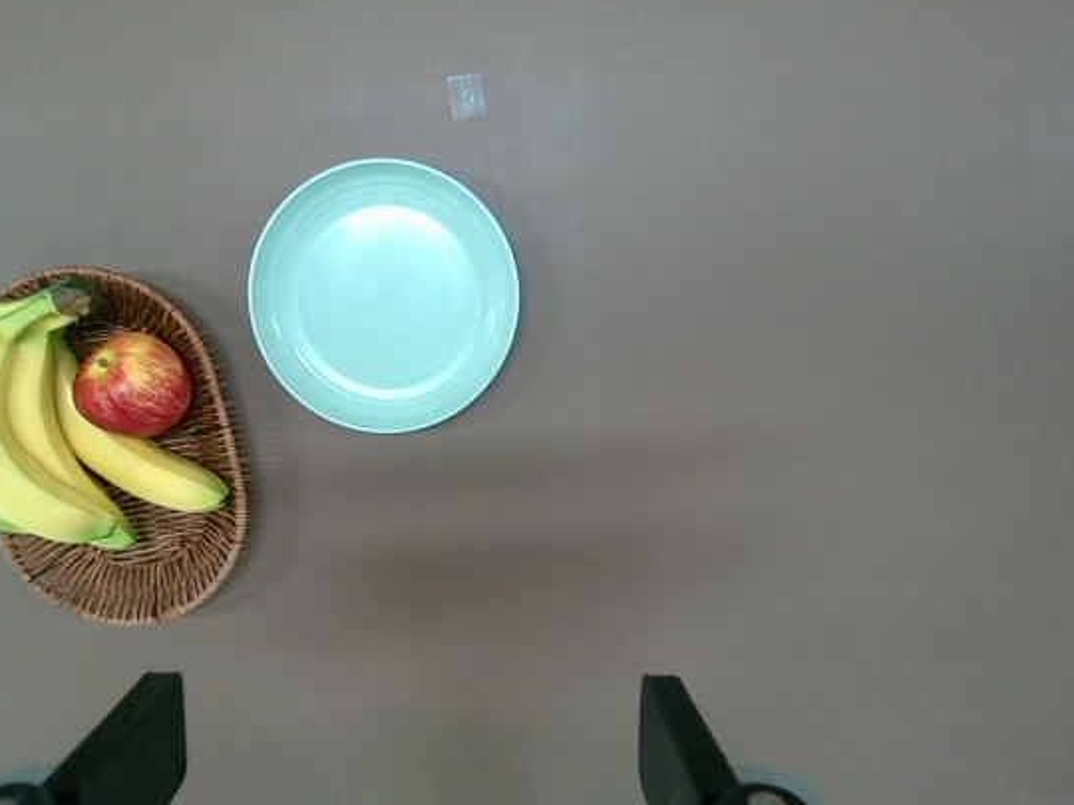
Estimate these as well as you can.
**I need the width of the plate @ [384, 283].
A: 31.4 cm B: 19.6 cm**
B

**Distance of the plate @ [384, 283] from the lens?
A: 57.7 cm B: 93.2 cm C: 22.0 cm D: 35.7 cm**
A

